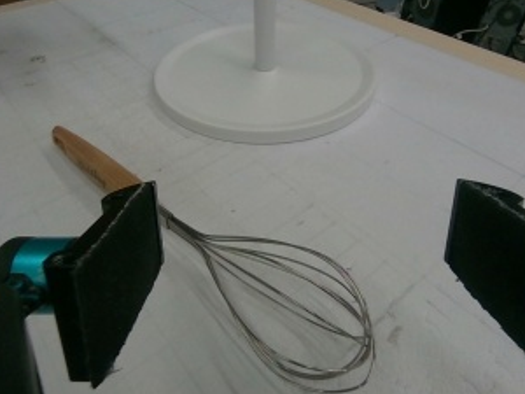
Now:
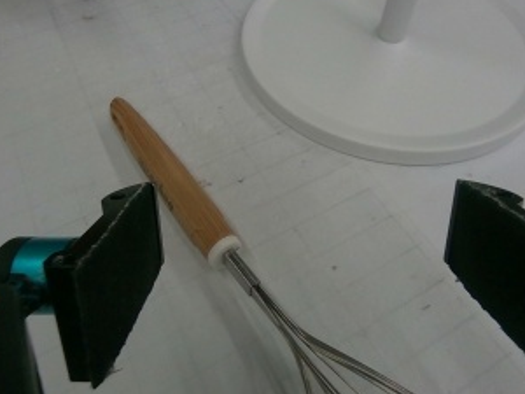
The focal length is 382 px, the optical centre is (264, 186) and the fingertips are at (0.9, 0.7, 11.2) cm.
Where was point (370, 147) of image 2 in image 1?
[254, 134]
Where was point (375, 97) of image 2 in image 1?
[256, 104]
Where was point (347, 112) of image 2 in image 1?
[236, 115]
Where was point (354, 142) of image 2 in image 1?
[242, 132]
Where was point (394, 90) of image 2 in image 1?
[269, 98]
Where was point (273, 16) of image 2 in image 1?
[177, 65]
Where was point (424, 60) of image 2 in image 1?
[290, 79]
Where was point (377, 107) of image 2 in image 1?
[257, 110]
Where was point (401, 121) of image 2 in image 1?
[275, 115]
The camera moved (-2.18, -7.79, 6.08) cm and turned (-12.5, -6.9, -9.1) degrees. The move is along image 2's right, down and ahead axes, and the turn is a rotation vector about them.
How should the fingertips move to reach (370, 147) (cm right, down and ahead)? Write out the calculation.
In image 1: (254, 134)
Lens distortion: small
Without the rotation = (254, 134) rotated by (12.5, 6.9, 9.1) degrees = (317, 48)
Disparity in y = 48 - 147 = -99 px
Pixels from centre = 48 - 186 = -138 px
Depth = (focal length · move down - pixels from centre · move ahead) / disparity = (382 · (-7.79) - (-138) · 6.08) / (-99) = (-2975.78 - (-839.04)) / (-99) = -2136.74 / (-99) = 21.6 cm
Right of the camera = (x - centre x) · depth / focal length = (370 - 264) · 21.6 / 382 = 6.0 cm
Down from the camera = (y - centre y) · depth / focal length = (147 - 186) · 21.6 / 382 = -2.2 cm
Offset = (right, down, depth) - fingertips = (6.0, -2.2, 21.6) - (0.9, 0.7, 11.2) = (5.1, -2.9, 10.4) cm
Between the fingers? no
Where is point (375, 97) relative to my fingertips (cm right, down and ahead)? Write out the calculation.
In image 1: (256, 104)
Lens distortion: small
Without the rotation = (256, 104) rotated by (12.5, 6.9, 9.1) degrees = (324, 14)
Disparity in y = 14 - 97 = -83 px
Pixels from centre = 14 - 186 = -172 px
Depth = (focal length · move down - pixels from centre · move ahead) / disparity = (382 · (-7.79) - (-172) · 6.08) / (-83) = (-2975.78 - (-1045.76)) / (-83) = -1930.02 / (-83) = 23.3 cm
Right of the camera = (x - centre x) · depth / focal length = (375 - 264) · 23.3 / 382 = 6.8 cm
Down from the camera = (y - centre y) · depth / focal length = (97 - 186) · 23.3 / 382 = -5.4 cm
Offset = (right, down, depth) - fingertips = (6.8, -5.4, 23.3) - (0.9, 0.7, 11.2) = (5.9, -6.1, 12.1) cm
Between the fingers? no
